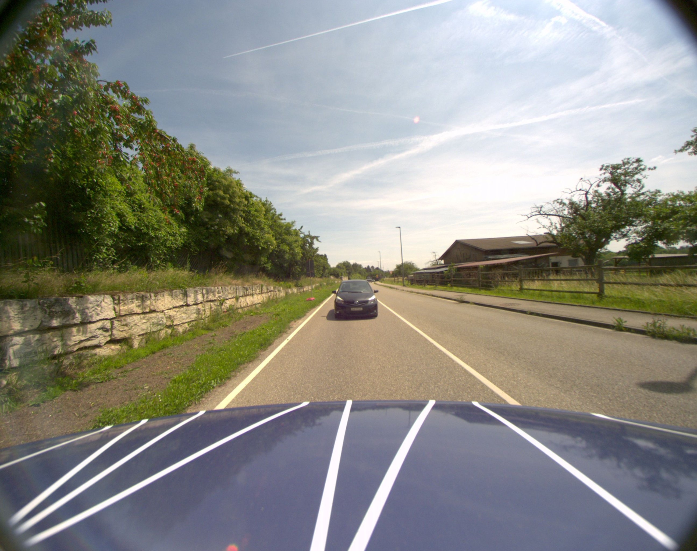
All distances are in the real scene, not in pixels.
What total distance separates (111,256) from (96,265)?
0.78 metres

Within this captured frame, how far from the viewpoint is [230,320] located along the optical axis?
32.3ft

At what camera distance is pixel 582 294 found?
31.5 feet

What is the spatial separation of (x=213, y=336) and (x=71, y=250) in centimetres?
416

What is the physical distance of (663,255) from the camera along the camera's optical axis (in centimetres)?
2443

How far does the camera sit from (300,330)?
8060 mm

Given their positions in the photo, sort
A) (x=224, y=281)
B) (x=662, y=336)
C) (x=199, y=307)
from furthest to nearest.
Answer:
(x=224, y=281)
(x=199, y=307)
(x=662, y=336)

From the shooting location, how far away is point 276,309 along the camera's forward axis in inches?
507

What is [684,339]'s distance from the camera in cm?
488

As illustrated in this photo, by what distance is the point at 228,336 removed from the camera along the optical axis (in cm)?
779

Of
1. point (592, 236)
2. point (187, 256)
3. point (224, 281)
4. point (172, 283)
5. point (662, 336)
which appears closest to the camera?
point (662, 336)

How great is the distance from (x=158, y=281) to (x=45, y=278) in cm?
246

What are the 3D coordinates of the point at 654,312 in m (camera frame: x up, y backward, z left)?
(-0.95, -6.80, -8.45)

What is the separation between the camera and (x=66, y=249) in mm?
6170

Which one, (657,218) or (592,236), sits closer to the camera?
(657,218)

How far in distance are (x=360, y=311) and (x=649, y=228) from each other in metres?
18.3

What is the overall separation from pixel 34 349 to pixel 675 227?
2317cm

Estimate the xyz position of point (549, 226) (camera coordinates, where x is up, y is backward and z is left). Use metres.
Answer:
(4.39, -20.98, -17.11)

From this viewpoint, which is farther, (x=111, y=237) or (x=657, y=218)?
(x=657, y=218)

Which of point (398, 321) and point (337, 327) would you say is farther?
point (398, 321)

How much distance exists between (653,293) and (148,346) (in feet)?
44.0

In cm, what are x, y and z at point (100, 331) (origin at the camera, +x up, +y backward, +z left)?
(-107, -489, 499)

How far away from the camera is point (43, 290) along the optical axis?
451cm
